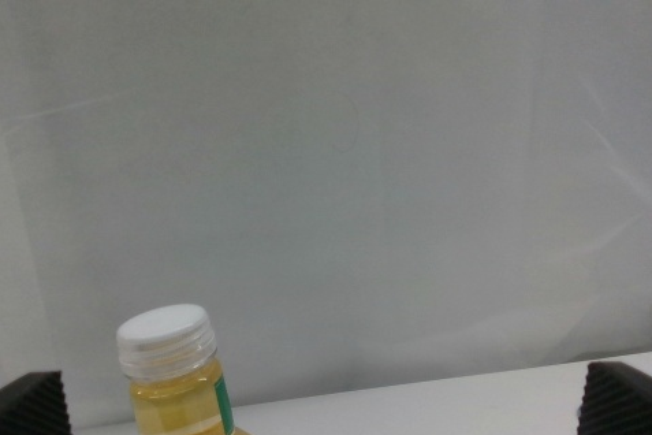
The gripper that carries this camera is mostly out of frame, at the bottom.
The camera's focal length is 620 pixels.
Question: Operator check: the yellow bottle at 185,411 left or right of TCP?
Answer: left

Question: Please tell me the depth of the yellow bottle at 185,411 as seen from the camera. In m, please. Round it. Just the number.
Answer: 0.24

